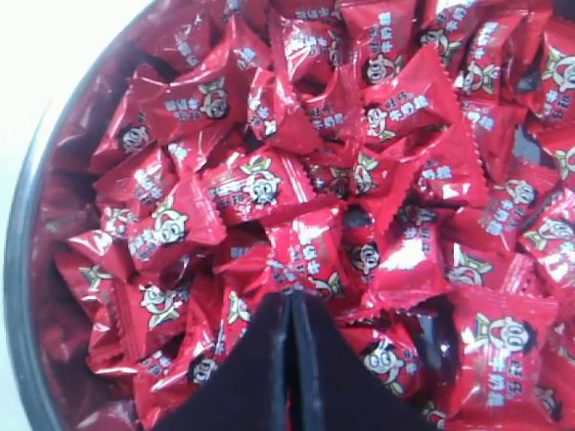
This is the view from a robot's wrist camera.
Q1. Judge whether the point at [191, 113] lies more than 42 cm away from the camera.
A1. nope

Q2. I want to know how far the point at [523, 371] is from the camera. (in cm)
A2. 13.2 cm

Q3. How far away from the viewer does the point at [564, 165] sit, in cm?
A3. 16.1 cm

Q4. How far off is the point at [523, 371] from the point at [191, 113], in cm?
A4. 13.3 cm

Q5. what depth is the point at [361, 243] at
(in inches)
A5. 6.7 in

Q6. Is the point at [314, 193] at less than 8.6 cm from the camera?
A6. nope

